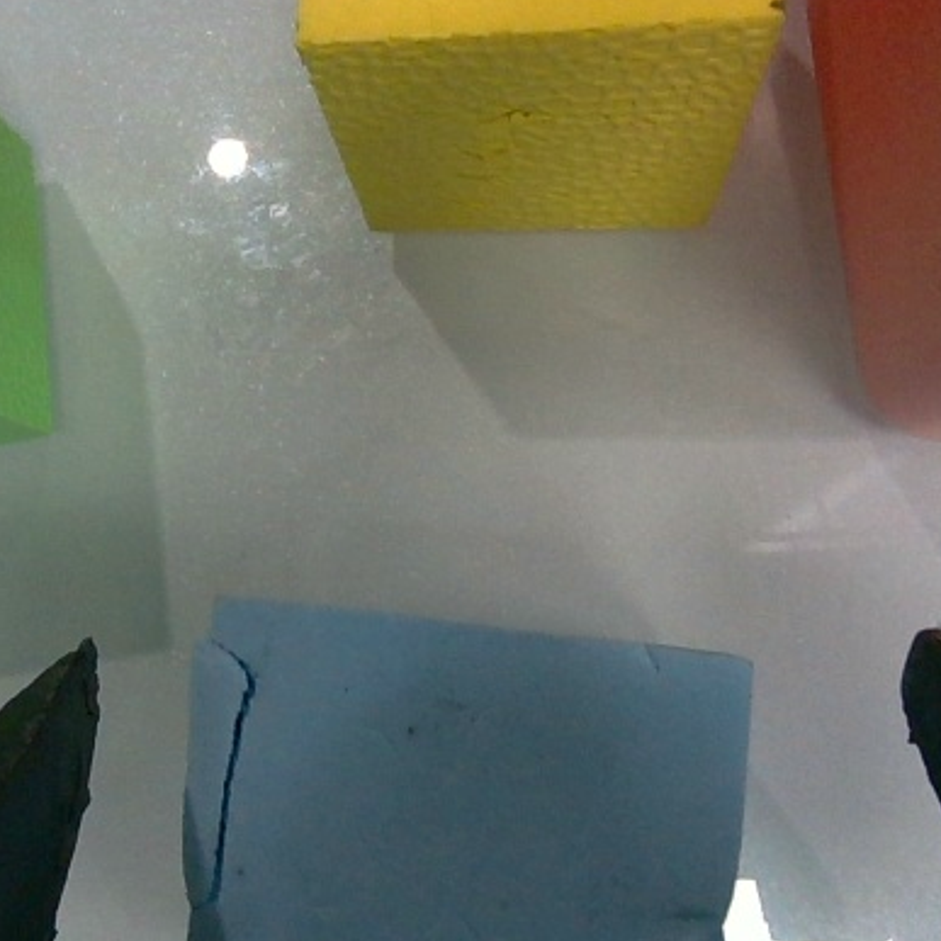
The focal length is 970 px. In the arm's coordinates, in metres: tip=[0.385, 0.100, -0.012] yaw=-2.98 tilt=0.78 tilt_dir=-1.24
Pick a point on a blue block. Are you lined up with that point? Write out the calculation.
Blue block: at (458, 808)
Spot straight below the gripper: (458, 664)
Offset right in the picture ≈ 0.001 m
Offset up in the picture ≈ -0.014 m
Picture right, in the arm's axes = (cos(yaw), sin(yaw)) = (cos(-2.98), sin(-2.98)) = (-0.987, -0.161)
Picture up, in the arm's axes = (-sin(yaw), cos(yaw)) = (0.161, -0.987)
Move = offset right × picture right + offset up × picture up = 0.001 × (-0.987, -0.161) + (-0.014) × (0.161, -0.987) = (-0.003, 0.014) m
Target = tip + move = (0.385, 0.100) + (-0.003, 0.014) = (0.382, 0.114) m
Length of the move = √((-0.003)² + 0.014²) = 0.014 m
Lined up (within 0.02 m)? 0.014 < 0.02, so yes
